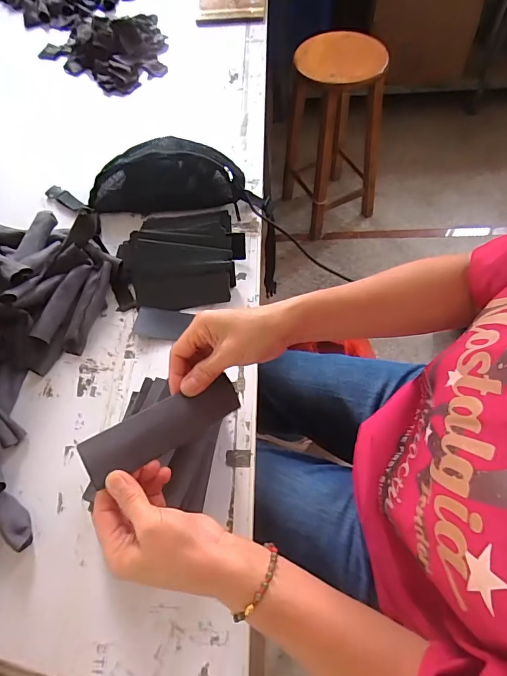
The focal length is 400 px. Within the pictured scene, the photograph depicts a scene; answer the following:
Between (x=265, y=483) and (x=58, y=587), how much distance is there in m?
0.273

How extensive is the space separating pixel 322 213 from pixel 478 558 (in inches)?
61.65

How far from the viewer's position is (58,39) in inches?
40.27

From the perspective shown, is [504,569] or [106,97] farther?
[106,97]

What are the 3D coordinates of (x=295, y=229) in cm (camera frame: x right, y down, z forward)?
(18.0, -46.0, 169.1)

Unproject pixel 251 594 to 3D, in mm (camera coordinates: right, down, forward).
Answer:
(-1, 196, 315)

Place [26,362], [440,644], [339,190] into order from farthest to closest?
[339,190] > [26,362] > [440,644]

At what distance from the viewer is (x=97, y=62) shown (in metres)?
0.938

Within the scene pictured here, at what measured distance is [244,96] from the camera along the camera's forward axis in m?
0.941

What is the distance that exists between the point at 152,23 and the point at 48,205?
639 millimetres

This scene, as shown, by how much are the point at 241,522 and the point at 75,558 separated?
0.201 meters

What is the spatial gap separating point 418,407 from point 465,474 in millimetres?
146

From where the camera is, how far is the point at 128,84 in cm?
93.0

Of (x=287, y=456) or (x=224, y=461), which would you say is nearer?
(x=224, y=461)

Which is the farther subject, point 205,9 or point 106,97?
point 205,9

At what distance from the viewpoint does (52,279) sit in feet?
2.049

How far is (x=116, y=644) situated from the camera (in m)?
0.455

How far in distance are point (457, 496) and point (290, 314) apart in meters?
0.206

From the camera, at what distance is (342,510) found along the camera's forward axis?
0.539m

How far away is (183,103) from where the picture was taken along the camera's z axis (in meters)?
0.994

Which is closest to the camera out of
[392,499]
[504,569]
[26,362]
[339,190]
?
[504,569]

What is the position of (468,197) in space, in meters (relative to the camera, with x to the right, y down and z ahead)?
(0.947, -0.619, 1.735)

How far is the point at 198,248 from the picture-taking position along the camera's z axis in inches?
25.23
